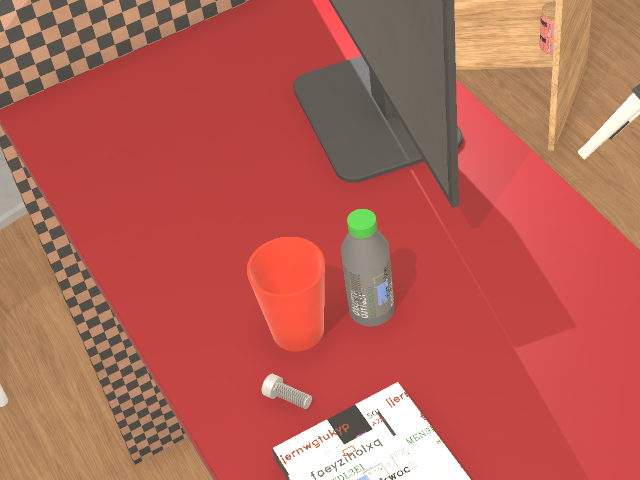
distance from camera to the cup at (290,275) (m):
1.32
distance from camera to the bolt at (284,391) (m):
1.27
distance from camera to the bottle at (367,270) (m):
1.26
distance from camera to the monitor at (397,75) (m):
1.38
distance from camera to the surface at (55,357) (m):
2.54
